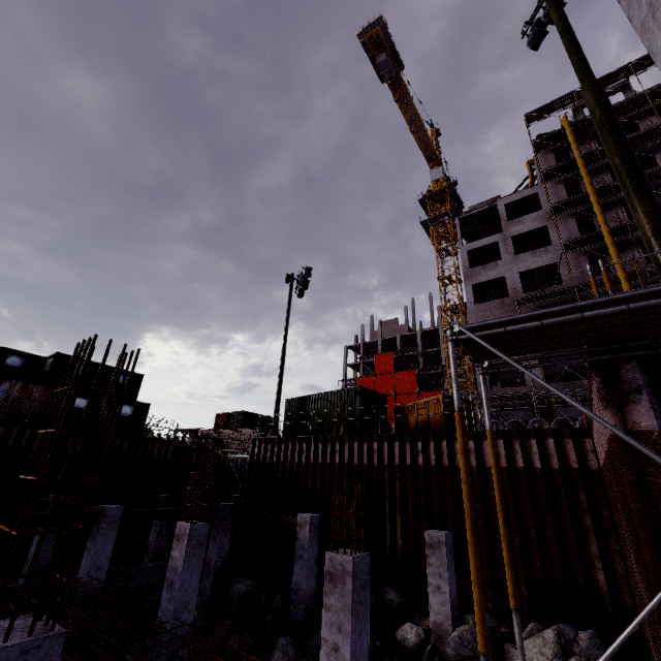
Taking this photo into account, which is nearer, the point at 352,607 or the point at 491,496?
the point at 352,607

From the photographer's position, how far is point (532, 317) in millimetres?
3713

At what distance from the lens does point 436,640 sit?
28.8 feet

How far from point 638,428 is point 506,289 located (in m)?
32.5

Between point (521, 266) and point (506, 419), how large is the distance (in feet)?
47.6

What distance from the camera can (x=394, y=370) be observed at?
58094mm

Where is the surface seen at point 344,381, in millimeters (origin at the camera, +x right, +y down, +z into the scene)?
(2779, 10190, 65875)

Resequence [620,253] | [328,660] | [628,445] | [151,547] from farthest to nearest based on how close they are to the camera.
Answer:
1. [620,253]
2. [151,547]
3. [328,660]
4. [628,445]

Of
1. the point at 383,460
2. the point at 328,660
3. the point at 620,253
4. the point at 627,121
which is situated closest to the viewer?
the point at 328,660

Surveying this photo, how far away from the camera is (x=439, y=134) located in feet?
198

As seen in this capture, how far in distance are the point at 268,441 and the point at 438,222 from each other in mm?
44204

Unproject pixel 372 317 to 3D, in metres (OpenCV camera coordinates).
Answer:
(9.20, -2.84, 72.69)

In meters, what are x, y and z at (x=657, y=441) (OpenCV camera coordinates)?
(3.78, 1.28, 3.82)

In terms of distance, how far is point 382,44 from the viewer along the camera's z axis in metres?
40.8

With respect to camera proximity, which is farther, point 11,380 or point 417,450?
point 11,380

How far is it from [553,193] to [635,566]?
3313 cm

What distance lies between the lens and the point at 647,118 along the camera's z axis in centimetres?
2781

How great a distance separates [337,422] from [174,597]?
1042 cm

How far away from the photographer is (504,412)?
95.1 feet

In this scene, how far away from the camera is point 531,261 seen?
95.5 feet

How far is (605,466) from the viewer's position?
7.19m

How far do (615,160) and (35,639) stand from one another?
9823 mm

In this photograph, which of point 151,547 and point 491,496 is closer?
point 491,496
